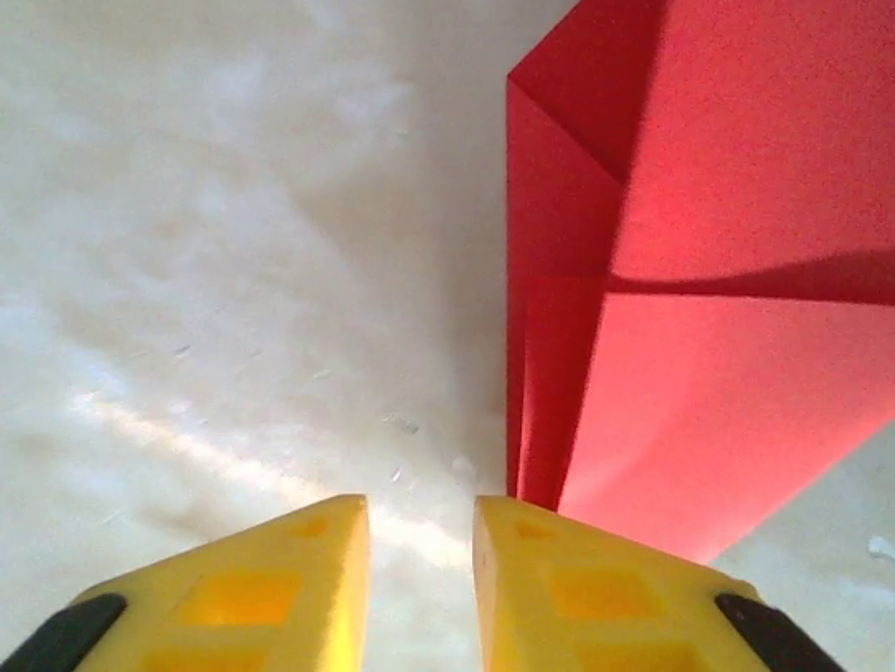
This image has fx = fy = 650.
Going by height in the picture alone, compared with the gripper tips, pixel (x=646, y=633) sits lower.
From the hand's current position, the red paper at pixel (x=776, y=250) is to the right.
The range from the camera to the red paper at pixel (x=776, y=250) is 5 inches.
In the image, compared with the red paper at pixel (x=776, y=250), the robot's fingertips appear lower.
